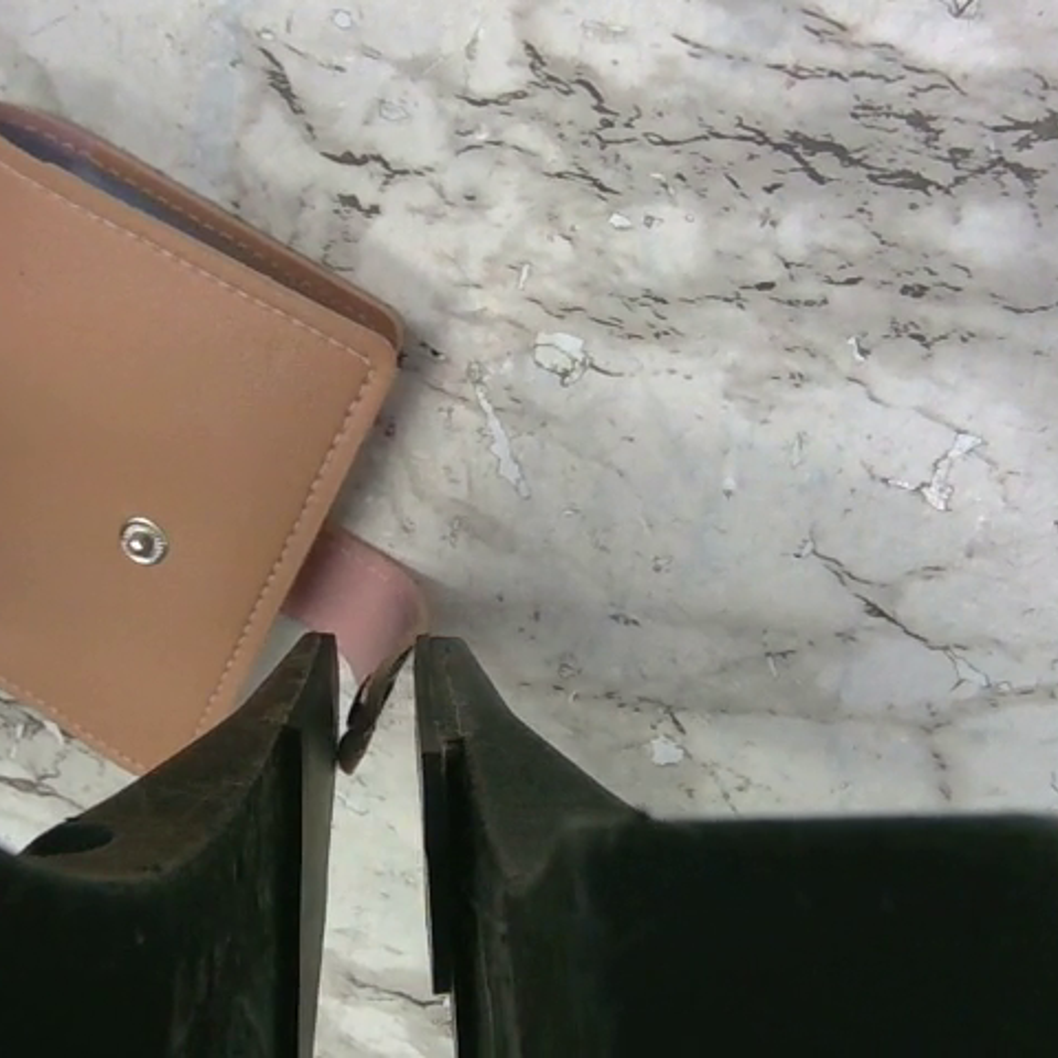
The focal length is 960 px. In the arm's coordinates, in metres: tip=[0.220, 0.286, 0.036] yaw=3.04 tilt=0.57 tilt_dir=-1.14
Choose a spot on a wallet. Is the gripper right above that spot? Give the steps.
Wallet: pixel (153, 364)
Going straight down, the gripper lands at: (420, 596)
Gap right in the picture ≈ -0.037 m
Gap up in the picture ≈ 0.042 m
Picture right, in the arm's axes = (cos(yaw), sin(yaw)) = (cos(3.04), sin(3.04)) = (-0.995, 0.101)
Picture up, in the arm's axes = (-sin(yaw), cos(yaw)) = (-0.101, -0.995)
Move = gap right × picture right + gap up × picture up = -0.037 × (-0.995, 0.101) + 0.042 × (-0.101, -0.995) = (0.033, -0.046) m
New position = tip + move = (0.220, 0.286) + (0.033, -0.046) = (0.253, 0.240) m
Distance to move = √(0.033² + (-0.046)²) = 0.057 m
Lined up (within 0.02 m)? 0.057 ≥ 0.02, so no
